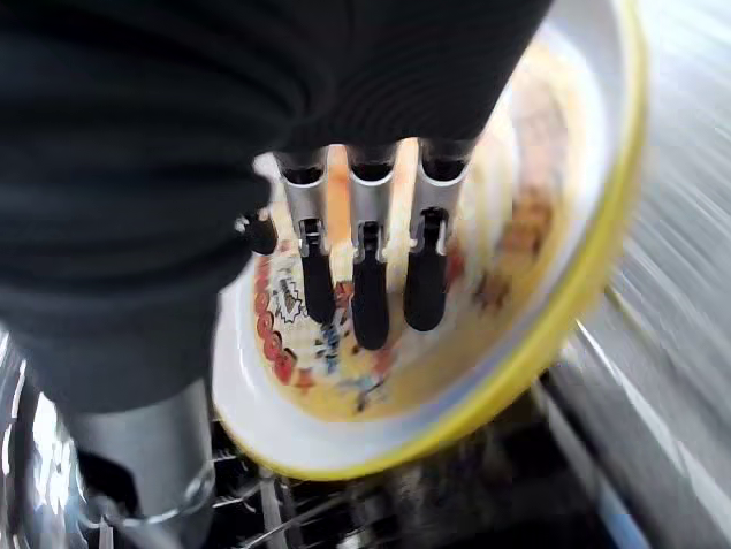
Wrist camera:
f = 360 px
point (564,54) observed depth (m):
0.15
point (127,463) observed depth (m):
0.07
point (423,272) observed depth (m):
0.13
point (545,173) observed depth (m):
0.15
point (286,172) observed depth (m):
0.12
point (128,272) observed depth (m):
0.05
